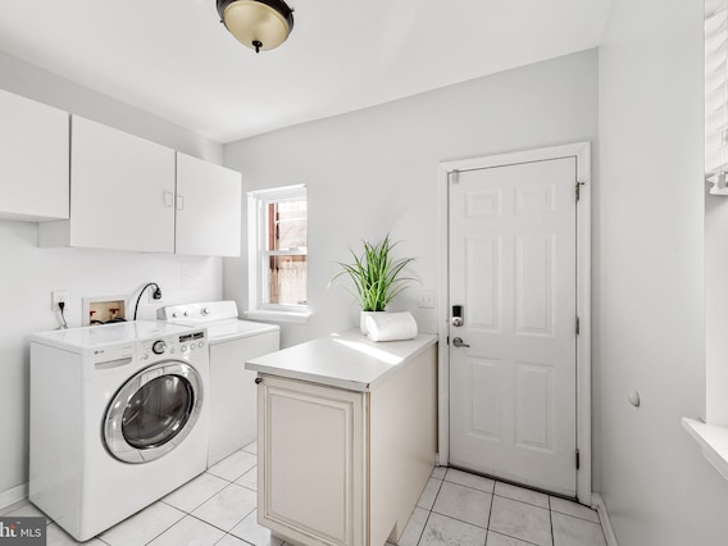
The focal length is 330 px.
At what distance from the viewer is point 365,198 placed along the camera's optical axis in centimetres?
258

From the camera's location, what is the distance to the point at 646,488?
44.5 inches

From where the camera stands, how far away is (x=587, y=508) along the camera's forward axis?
6.08 ft

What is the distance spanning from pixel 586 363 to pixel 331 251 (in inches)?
75.2

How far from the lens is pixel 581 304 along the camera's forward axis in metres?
1.90

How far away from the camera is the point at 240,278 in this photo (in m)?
3.26

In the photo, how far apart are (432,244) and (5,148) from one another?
2410 mm

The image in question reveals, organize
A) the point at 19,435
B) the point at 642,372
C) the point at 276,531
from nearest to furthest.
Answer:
the point at 642,372, the point at 276,531, the point at 19,435

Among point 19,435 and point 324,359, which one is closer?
point 324,359

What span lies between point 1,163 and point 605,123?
309 cm

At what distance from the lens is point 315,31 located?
1769 mm

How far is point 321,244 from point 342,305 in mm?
557

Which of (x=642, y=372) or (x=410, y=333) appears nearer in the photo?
(x=642, y=372)

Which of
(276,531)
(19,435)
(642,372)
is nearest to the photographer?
(642,372)

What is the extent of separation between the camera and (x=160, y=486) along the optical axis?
6.40 ft

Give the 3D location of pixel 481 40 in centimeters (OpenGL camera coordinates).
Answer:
(66, 130, -184)

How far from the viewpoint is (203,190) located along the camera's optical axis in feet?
8.93

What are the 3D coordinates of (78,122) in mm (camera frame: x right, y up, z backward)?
(-1673, 884, -1961)

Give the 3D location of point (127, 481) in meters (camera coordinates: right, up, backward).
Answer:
(-1.28, -1.13, -1.80)

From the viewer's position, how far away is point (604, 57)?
174cm

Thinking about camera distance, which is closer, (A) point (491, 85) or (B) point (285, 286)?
(A) point (491, 85)

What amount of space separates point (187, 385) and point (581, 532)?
2381mm

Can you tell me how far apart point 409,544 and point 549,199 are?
2.02 m
